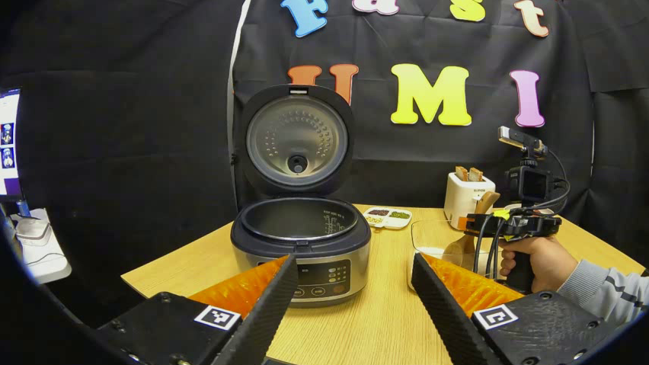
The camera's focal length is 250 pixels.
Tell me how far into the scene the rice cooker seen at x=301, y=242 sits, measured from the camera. It's about 32.3 cm away.
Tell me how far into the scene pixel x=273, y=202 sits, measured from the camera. It's about 46.5 cm away.
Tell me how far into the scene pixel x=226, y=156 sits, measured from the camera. It's about 109.0 cm away.
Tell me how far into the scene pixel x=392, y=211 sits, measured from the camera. It's about 80.7 cm away.
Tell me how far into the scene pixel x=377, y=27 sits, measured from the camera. It's about 82.4 cm away.
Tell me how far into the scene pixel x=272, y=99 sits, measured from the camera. It's about 40.3 cm away.
